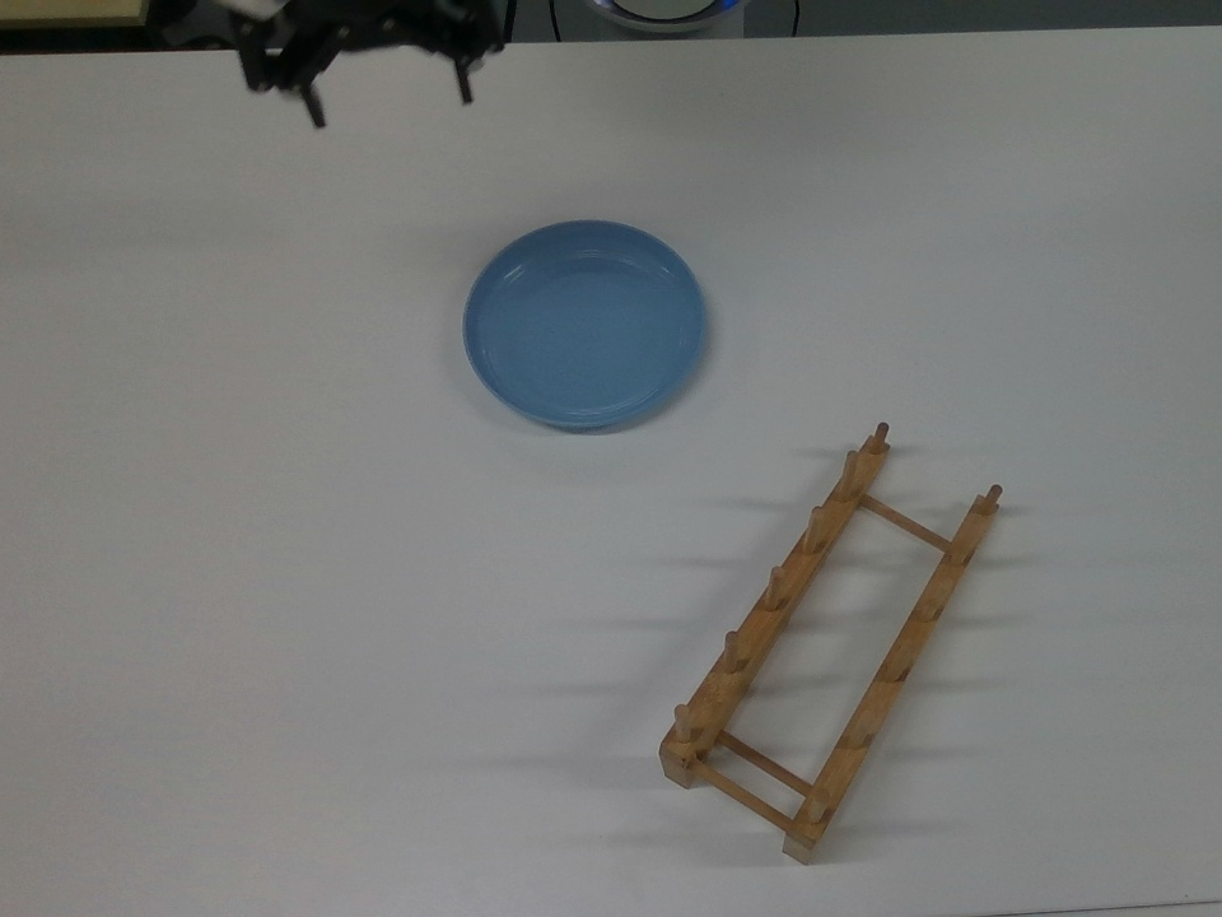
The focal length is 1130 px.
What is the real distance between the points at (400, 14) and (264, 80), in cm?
9.4
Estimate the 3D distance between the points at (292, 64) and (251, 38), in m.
0.041
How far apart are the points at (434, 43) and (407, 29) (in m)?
0.021
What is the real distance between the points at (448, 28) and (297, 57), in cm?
9.1
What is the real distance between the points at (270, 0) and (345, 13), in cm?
7.5
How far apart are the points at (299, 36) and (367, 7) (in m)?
0.085
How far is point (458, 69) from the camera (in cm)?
71.0
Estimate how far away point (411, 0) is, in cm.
64.9
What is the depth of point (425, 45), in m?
0.675
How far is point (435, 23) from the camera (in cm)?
68.2
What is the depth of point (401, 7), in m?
0.651
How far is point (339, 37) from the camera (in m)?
0.649
